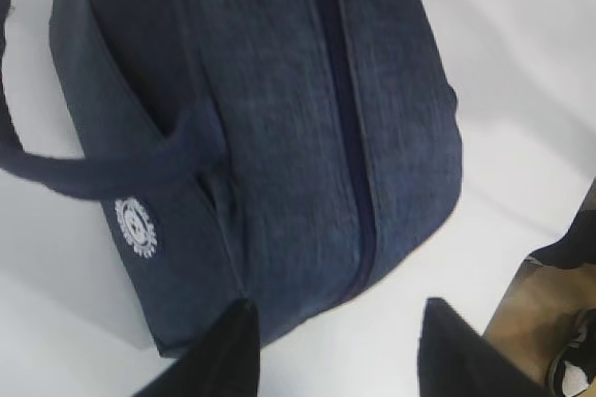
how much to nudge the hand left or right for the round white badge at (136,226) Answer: Looks like 9.7 cm to the left.
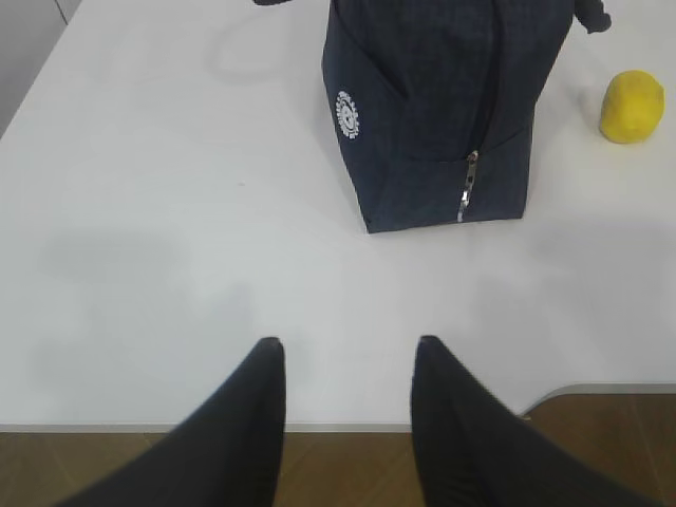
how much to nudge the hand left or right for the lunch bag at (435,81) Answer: Looks like 5.8 cm to the right.
